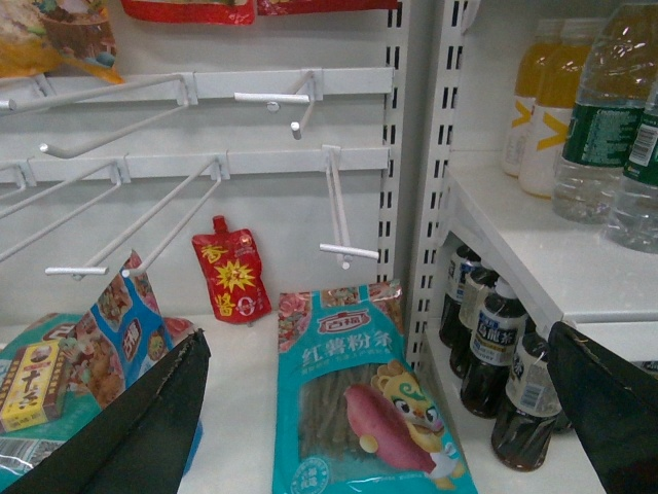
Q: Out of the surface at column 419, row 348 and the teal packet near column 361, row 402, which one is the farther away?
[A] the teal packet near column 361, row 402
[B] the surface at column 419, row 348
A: [B]
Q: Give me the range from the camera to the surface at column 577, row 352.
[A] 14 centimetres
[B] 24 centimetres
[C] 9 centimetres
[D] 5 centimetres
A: [C]
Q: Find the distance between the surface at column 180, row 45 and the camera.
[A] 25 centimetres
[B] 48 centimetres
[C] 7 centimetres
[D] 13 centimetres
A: [B]
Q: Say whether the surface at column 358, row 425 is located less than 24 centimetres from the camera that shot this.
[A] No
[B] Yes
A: [A]
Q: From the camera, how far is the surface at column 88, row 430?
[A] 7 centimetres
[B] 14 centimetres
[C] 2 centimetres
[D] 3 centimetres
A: [A]
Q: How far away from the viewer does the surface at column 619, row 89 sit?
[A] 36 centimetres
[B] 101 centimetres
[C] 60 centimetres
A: [A]
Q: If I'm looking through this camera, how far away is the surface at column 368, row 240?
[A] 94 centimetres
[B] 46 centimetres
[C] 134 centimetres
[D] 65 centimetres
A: [D]
